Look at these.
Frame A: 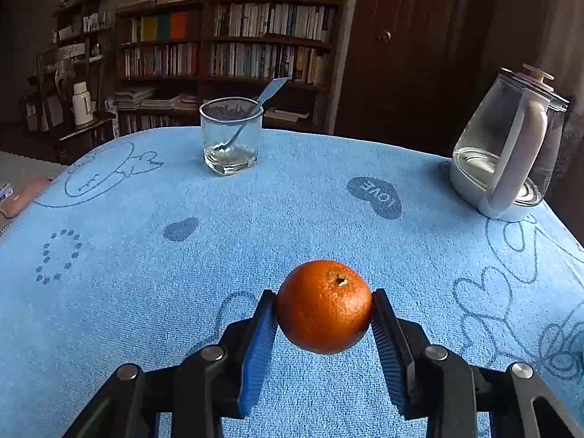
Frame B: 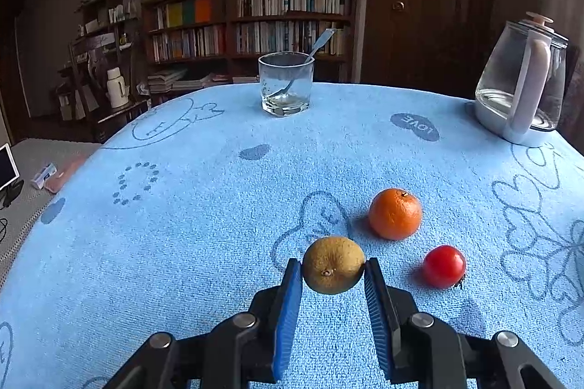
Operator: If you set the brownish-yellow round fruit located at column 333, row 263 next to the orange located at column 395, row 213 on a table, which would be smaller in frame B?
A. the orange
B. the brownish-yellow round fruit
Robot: B
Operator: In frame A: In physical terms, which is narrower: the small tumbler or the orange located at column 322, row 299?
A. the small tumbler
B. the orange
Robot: B
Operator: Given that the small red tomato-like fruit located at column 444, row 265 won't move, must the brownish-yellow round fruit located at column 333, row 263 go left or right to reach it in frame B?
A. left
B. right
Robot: B
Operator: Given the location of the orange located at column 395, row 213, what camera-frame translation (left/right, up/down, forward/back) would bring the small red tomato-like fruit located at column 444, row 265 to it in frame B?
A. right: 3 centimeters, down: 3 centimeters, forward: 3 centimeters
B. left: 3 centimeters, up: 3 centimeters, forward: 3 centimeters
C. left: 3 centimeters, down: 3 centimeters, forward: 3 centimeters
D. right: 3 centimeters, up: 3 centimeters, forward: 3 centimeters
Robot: B
